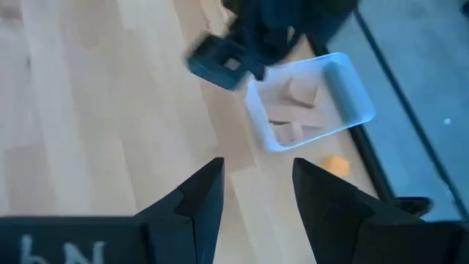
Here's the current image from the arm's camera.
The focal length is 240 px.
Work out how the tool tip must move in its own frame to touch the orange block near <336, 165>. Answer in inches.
Right by 6.2 inches, down by 5.1 inches, forward by 9.7 inches

